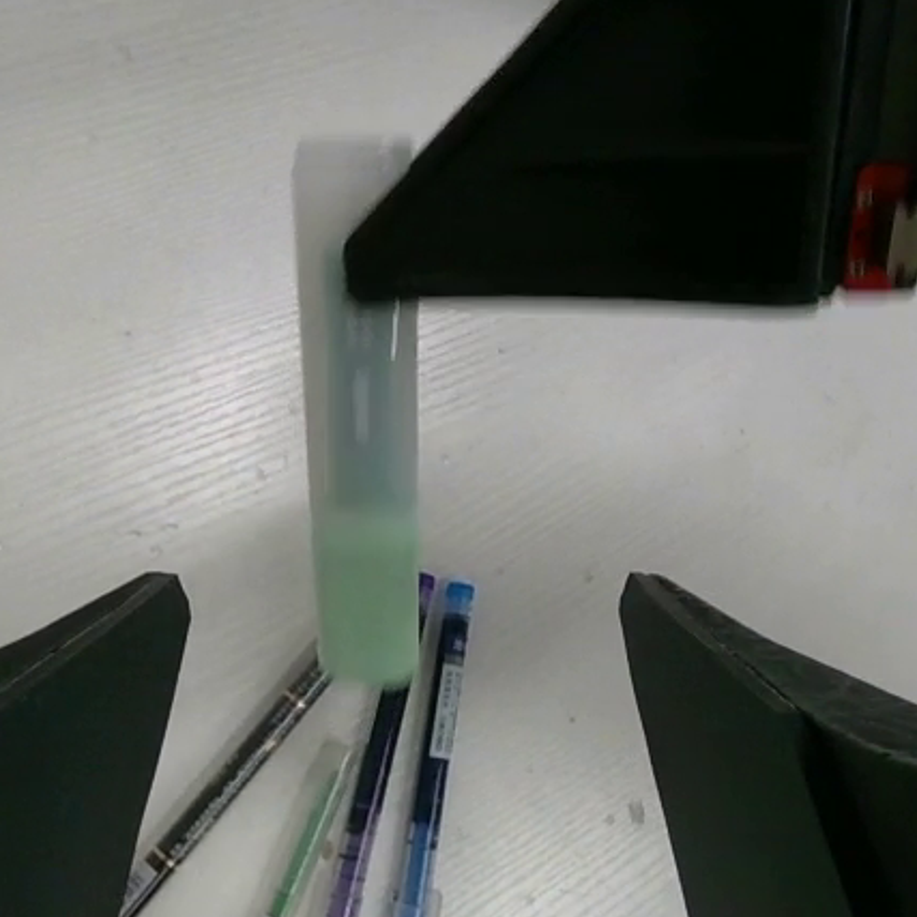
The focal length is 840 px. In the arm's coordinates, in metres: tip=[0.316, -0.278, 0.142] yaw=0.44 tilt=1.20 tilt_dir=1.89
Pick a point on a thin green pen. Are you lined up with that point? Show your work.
Thin green pen: at (333, 769)
Spot straight below the gripper: (300, 666)
Offset right in the picture ~ 0.011 m
Offset up in the picture ~ -0.032 m
Picture right, in the arm's axes = (cos(yaw), sin(yaw)) = (cos(0.44), sin(0.44)) = (0.905, 0.426)
Picture up, in the arm's axes = (-sin(yaw), cos(yaw)) = (-0.426, 0.905)
Move = offset right * picture right + offset up * picture up = 0.011 * (0.905, 0.426) + (-0.032) * (-0.426, 0.905) = (0.024, -0.024) m
Target = tip + move = (0.316, -0.278) + (0.024, -0.024) = (0.340, -0.302) m
Distance to move = sqrt(0.024**2 + (-0.024)**2) = 0.034 m
Lined up (within 0.02 m)? 0.034 >= 0.02, so no
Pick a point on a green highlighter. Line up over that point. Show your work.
Green highlighter: at (357, 344)
Spot straight below the gripper: (300, 666)
Offset right in the picture ~ -0.010 m, ignoring height (the point only appears right of the landing spot because of the viewpoint)
Offset up in the picture ~ 0.045 m
Picture right, in the arm's axes = (cos(yaw), sin(yaw)) = (cos(0.44), sin(0.44)) = (0.905, 0.426)
Picture up, in the arm's axes = (-sin(yaw), cos(yaw)) = (-0.426, 0.905)
Move = offset right * picture right + offset up * picture up = -0.010 * (0.905, 0.426) + 0.045 * (-0.426, 0.905) = (-0.028, 0.036) m
Target = tip + move = (0.316, -0.278) + (-0.028, 0.036) = (0.288, -0.242) m
Distance to move = sqrt((-0.028)**2 + 0.036**2) = 0.046 m
Lined up already (within 0.02 m)? 0.046 >= 0.02, so no
